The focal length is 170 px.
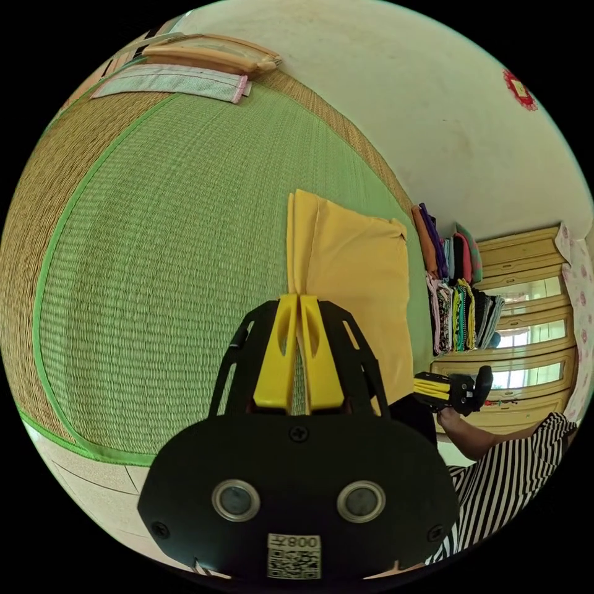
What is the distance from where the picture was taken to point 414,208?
39.53 inches

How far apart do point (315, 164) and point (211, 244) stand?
35.0 cm

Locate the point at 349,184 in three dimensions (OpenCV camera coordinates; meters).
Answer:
(0.150, -0.350, 0.441)

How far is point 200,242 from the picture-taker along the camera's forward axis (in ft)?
0.590

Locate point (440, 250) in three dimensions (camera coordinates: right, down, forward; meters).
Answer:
(0.928, -0.332, 0.892)

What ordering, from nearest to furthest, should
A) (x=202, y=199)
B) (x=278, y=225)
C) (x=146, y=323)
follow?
(x=146, y=323), (x=202, y=199), (x=278, y=225)

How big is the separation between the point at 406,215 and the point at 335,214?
2.921ft

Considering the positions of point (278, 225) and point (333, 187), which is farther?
point (333, 187)

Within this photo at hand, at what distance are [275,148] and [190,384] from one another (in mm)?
428

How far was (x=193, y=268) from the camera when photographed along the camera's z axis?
17.3 centimetres

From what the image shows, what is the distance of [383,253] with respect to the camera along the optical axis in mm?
380

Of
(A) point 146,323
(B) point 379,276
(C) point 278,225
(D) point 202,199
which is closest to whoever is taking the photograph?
(A) point 146,323

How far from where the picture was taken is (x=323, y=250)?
280 mm

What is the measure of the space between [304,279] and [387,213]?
22.66 inches

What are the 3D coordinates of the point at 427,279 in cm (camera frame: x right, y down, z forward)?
(83.7, -14.0, 95.3)

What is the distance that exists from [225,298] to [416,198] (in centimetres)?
160.1

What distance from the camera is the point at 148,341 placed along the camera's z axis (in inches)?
5.18

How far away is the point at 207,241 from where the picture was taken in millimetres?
186

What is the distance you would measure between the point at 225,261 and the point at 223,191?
10.7cm

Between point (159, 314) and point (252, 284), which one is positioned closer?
point (159, 314)

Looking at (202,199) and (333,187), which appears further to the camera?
(333,187)

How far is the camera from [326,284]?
0.278 m

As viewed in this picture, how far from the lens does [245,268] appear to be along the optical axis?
21.5cm
